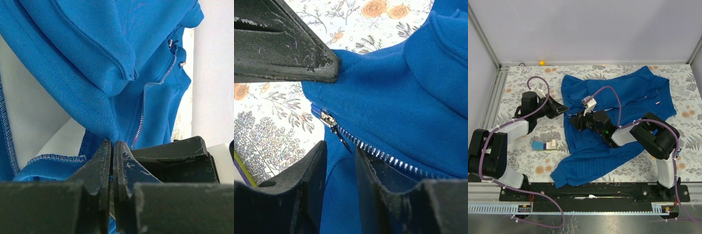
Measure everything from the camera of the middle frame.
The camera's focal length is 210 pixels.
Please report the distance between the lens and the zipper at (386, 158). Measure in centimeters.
~10.6 centimeters

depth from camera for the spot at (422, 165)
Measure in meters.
~0.104 meters

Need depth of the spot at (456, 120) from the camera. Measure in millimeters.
~109 millimeters

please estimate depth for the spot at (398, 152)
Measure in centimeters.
~10.5 centimeters

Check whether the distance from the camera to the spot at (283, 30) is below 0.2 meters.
yes

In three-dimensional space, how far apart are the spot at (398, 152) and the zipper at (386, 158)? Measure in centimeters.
~0.6 centimeters

